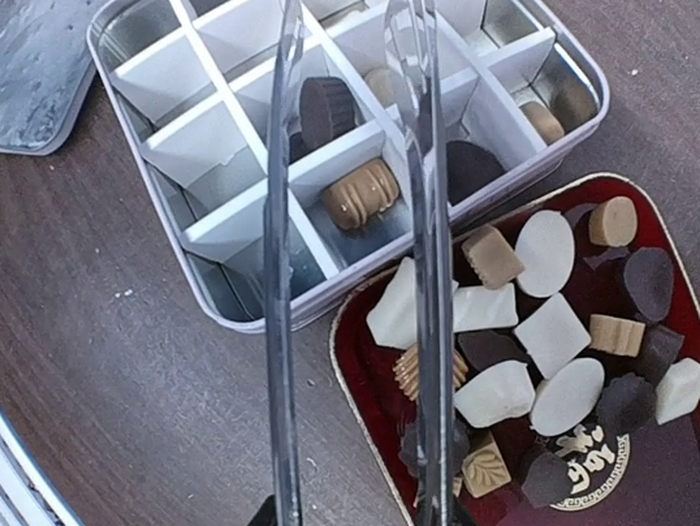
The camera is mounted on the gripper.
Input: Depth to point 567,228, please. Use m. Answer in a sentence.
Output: The camera is separated from point 567,228 by 0.179 m.
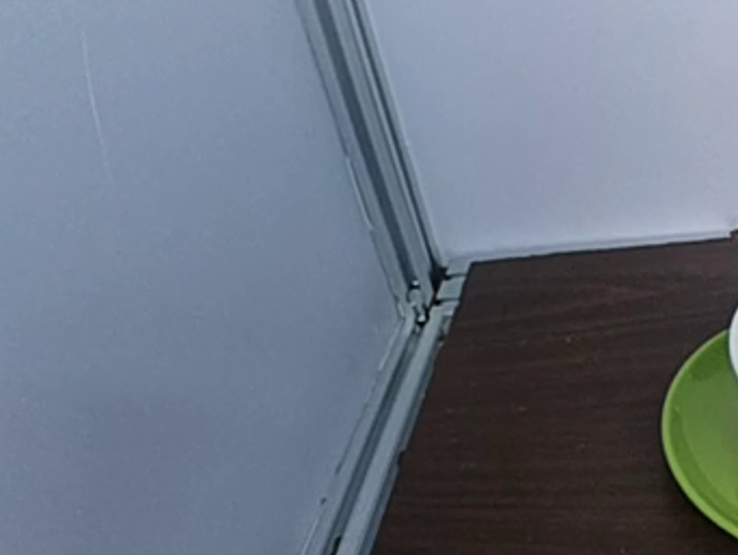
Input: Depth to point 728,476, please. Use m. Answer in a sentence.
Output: The camera is separated from point 728,476 by 0.248 m.
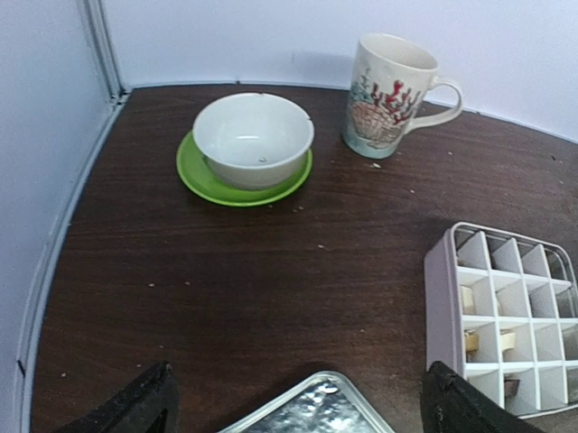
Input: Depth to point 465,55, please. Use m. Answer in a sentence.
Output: The camera is separated from point 465,55 by 0.433 m.
